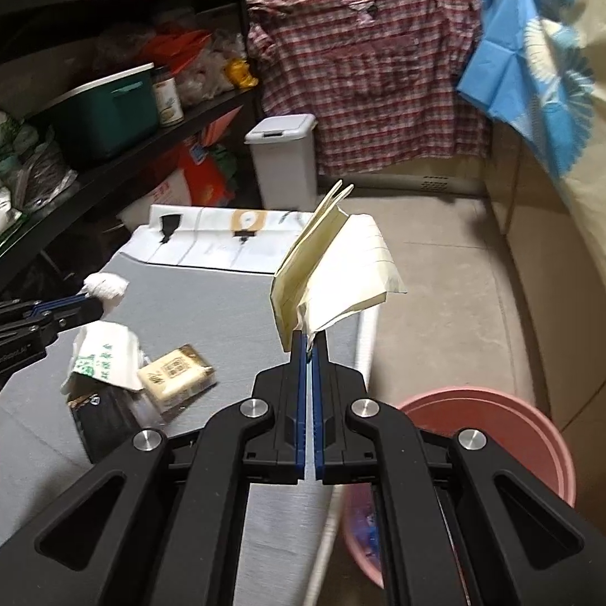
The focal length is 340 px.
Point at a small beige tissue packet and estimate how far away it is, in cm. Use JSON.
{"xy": [337, 271], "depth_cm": 14.1}
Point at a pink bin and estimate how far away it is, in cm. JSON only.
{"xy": [514, 423], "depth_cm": 31.2}
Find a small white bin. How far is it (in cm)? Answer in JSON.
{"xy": [281, 143], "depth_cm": 100.2}
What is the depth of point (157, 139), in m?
0.661
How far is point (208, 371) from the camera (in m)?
0.334
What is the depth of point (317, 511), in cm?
22.1
